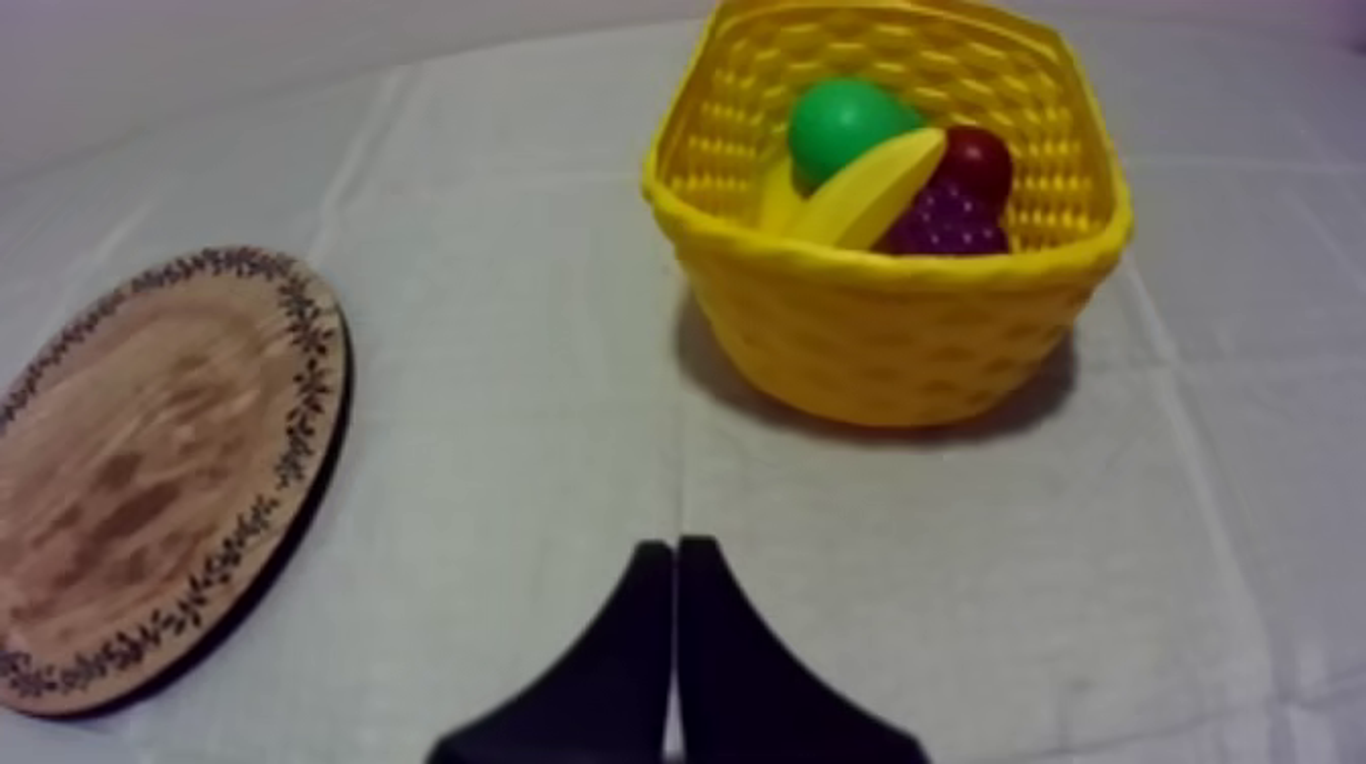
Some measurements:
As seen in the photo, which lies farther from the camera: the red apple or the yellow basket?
The red apple

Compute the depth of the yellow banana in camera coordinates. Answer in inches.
13.5 inches

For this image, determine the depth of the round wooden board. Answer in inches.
13.5 inches

